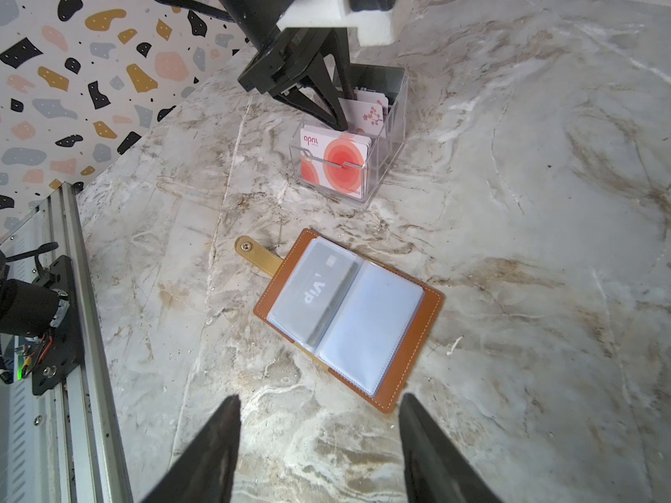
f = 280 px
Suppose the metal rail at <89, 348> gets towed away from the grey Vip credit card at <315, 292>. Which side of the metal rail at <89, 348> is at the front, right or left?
left
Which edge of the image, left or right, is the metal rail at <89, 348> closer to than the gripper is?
left
